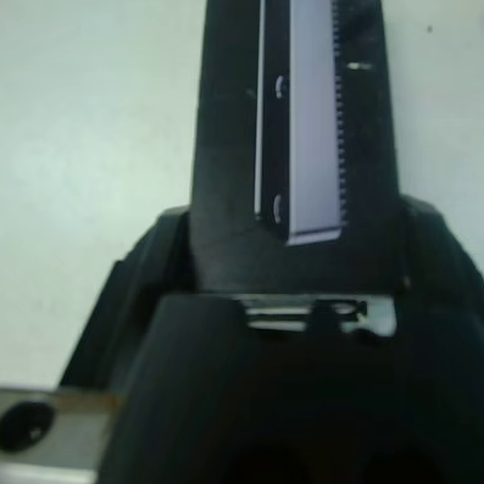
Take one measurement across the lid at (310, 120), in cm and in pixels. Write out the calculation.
Real size ~ 5.4 cm
Endpoints: (199, 120), (390, 120)
Apparent size = 390 - 199 = 191 px
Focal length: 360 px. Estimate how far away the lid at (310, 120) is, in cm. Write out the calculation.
Distance = focal length * real size / apparent size = 360 * 5.4 / 191 = 10.2 cm
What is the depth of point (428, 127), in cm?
14.3
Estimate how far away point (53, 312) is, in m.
0.126
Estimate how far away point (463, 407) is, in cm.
4.6
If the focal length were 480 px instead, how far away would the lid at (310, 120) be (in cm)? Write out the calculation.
Distance = focal length * real size / apparent size = 480 * 5.4 / 191 = 13.6 cm
